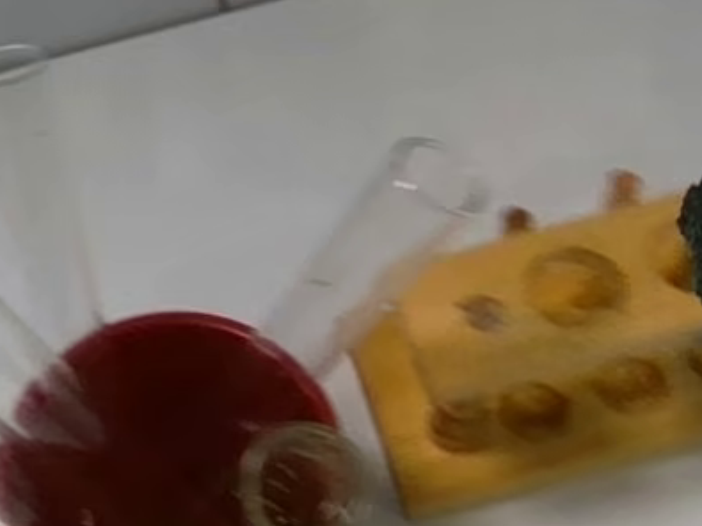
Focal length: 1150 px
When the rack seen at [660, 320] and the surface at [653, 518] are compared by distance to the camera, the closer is the rack seen at [660, 320].
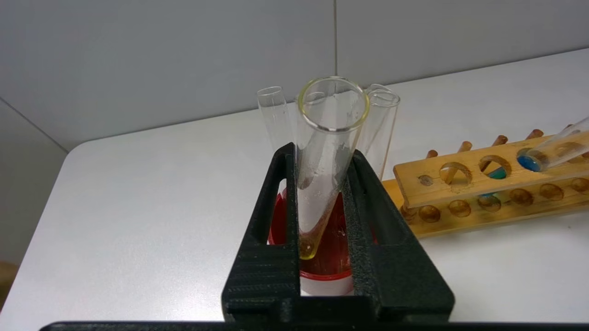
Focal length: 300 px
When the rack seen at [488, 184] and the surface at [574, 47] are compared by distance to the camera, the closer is the rack seen at [488, 184].
